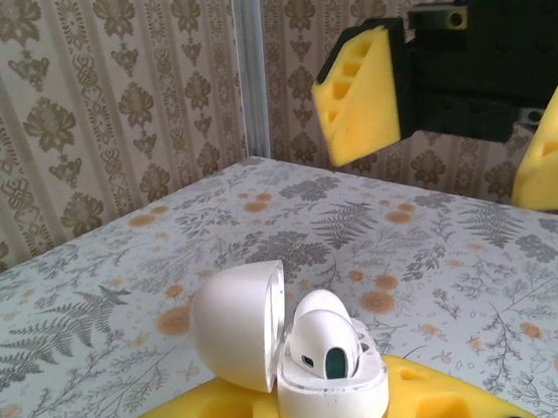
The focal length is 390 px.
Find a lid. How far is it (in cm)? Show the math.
Position in the image: (239, 304)
Edges: (237, 267), (237, 384)
Span in the image = 384 − 267 = 117 px
True span ≈ 2.1 cm
Distance from the camera = focal length × true span / span in the image = 390 × 2.1 / 117 = 7.0 cm
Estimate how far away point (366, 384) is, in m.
0.064
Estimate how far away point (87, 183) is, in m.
0.590
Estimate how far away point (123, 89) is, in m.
0.611
